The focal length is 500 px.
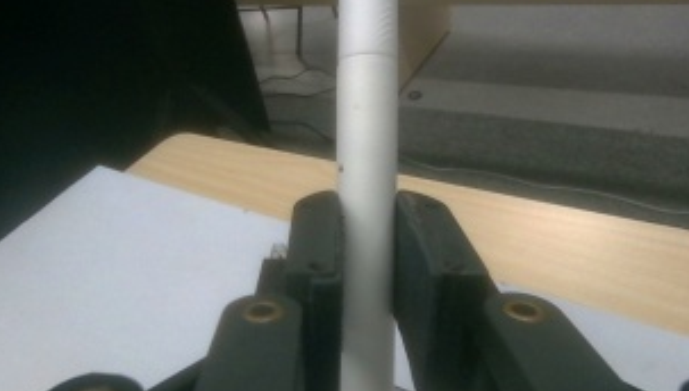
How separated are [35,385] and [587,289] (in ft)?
1.125

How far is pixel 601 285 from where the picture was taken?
30.7 centimetres

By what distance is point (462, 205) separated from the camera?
14.98 inches

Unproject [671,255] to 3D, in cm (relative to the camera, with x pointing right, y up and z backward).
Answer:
(20.4, -3.8, -31.6)

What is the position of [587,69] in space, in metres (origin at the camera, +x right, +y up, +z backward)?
(0.846, 0.440, -1.758)

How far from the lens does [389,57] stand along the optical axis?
0.093 metres

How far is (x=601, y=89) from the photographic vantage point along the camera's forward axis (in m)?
1.649

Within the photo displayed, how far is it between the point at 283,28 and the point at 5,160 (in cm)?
178.6

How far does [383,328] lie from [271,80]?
206.1 cm

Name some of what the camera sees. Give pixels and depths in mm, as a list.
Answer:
- white marker pen (364, 153): 91 mm

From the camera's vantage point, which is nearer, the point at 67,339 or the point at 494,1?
the point at 67,339

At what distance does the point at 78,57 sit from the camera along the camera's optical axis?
3.367 ft

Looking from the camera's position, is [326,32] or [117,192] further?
[326,32]

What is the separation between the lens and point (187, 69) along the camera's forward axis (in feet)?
4.157

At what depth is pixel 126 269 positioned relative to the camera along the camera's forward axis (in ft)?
1.178

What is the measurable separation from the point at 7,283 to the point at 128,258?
9.8 centimetres

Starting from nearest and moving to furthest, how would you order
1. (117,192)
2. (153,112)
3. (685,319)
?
(685,319)
(117,192)
(153,112)

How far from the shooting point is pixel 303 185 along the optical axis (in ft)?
1.417
